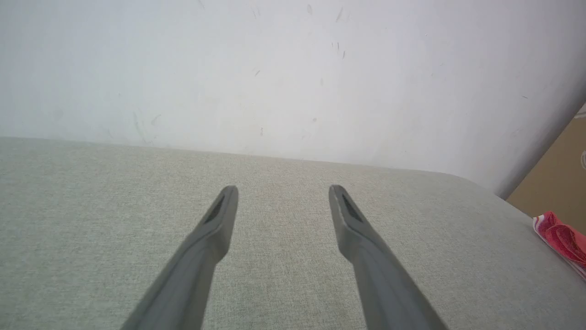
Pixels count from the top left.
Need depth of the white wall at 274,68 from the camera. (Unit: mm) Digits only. 484
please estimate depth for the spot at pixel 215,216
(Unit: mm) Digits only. 84
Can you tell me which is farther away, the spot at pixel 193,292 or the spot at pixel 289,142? spot at pixel 289,142
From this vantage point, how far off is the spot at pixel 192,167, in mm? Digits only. 314
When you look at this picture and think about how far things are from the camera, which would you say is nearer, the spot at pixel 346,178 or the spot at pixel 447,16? spot at pixel 346,178
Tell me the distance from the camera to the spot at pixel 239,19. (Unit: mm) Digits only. 423
